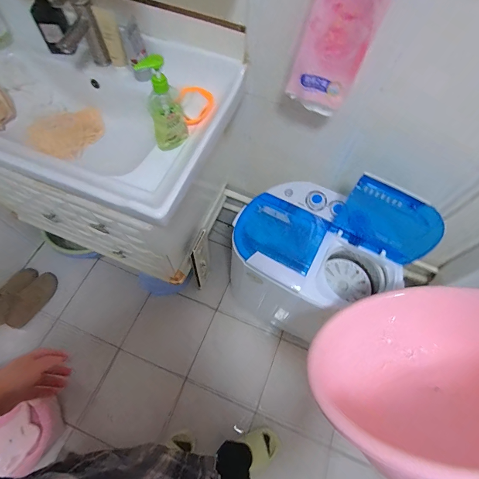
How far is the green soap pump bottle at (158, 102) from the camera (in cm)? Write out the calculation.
Endpoints: (148, 55), (176, 147)
True size ≈ 20.2 cm
Size in pixels = √((176 − 148)² + (147 − 55)²) = 96 px
Focal length ≈ 310 px
Distance from the camera = focal length × true size / size in pixels = 310 × 20.2 / 96 = 65.2 cm
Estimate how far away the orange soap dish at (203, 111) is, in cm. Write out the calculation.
Endpoints: (195, 86), (195, 126)
True size ≈ 9.7 cm
Size in pixels = 126 − 86 = 40 px
Distance from the camera = focal length × true size / size in pixels = 310 × 9.7 / 40 = 75.2 cm
